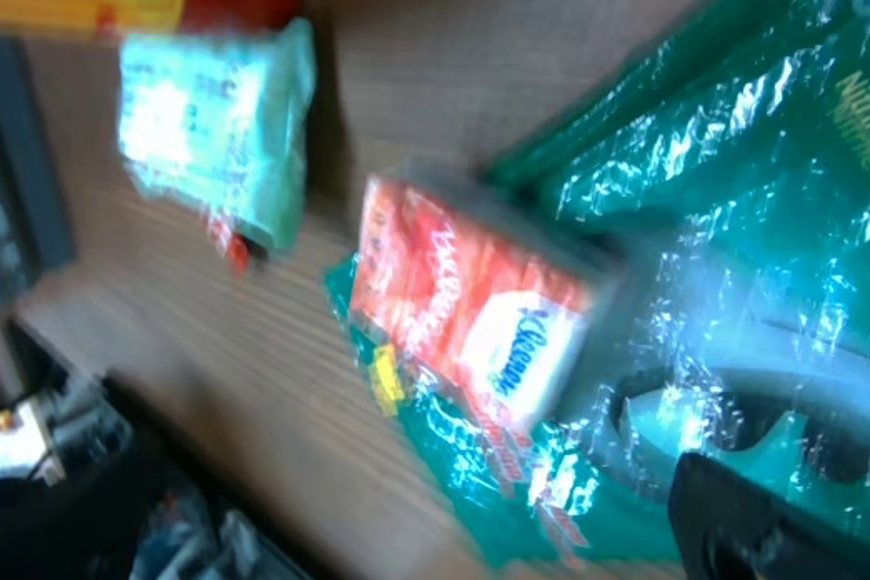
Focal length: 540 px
[request] what's the side-to-side gap from the fingers to the bottle
Answer in mm. Reply in plain English.
[reply] Lining my fingers up with the bottle takes a sideways move of 94 millimeters to the left.
[request] As viewed from the wrist camera, by how much is the bottle above or below the gripper's line (mm)? Reply in plain English.
[reply] In the gripper frame, the vertical correction needed to align with the bottle is 78 millimeters up.
[request] Compute the distance along the gripper's forward axis from the finger tips to the bottle. Answer in mm. Reply in plain English.
[reply] The gripper's remaining advance to be level with the bottle is 103 millimeters.
